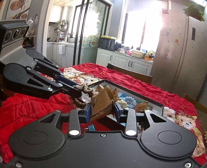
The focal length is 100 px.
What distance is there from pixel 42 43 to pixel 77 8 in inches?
116.44

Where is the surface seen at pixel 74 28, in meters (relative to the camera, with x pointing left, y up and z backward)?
(1.136, 2.117, -3.311)

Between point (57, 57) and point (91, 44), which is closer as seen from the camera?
point (91, 44)

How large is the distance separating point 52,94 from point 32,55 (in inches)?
4.16

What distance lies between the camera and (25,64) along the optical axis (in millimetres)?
126

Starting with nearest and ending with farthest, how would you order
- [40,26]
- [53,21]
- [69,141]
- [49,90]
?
1. [69,141]
2. [49,90]
3. [40,26]
4. [53,21]

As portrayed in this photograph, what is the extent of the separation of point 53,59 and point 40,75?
156.03 inches

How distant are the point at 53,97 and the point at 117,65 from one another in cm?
184.7

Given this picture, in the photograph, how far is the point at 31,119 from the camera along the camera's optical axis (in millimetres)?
222

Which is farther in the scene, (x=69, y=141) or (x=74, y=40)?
(x=74, y=40)

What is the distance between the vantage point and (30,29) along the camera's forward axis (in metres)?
1.029

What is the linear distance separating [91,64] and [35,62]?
0.697 m

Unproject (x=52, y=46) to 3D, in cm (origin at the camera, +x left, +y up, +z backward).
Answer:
(199.9, 138.9, -332.3)

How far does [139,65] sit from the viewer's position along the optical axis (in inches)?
70.31

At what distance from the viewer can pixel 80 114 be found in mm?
93

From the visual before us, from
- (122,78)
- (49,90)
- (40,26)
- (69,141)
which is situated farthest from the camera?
(40,26)

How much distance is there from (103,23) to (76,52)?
1.113 m

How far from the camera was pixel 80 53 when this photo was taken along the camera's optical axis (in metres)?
2.064

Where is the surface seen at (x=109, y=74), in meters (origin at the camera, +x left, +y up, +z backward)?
(-0.049, 0.050, -0.687)

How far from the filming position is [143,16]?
72.15 inches

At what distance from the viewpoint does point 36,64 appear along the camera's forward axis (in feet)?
0.502

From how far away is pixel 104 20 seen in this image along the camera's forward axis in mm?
2252

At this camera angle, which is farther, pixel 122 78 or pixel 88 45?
pixel 88 45
